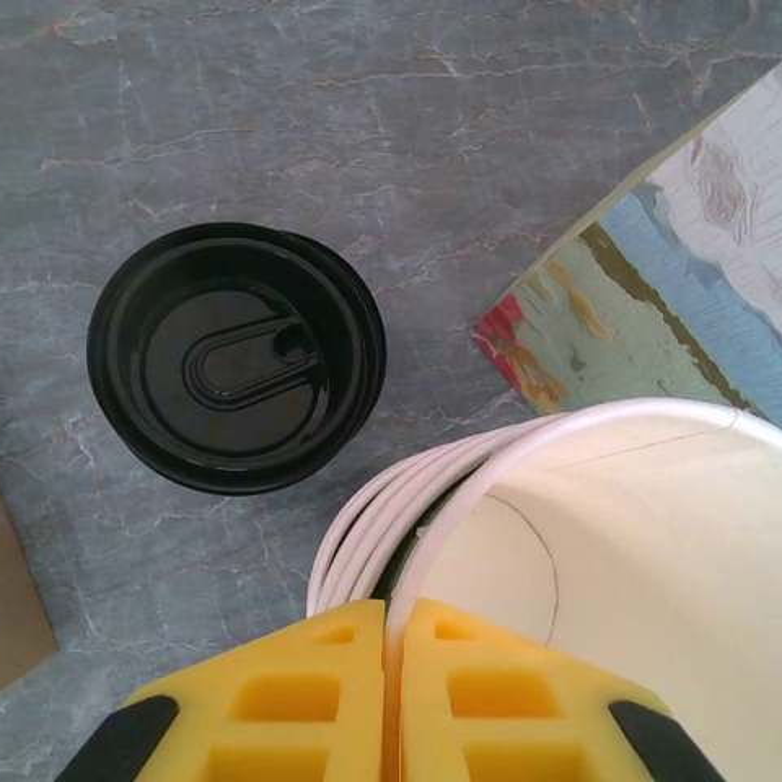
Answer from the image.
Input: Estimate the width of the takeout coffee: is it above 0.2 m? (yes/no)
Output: no
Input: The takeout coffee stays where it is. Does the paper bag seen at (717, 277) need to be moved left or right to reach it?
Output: left
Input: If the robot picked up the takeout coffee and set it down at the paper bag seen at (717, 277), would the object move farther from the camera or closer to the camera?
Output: closer
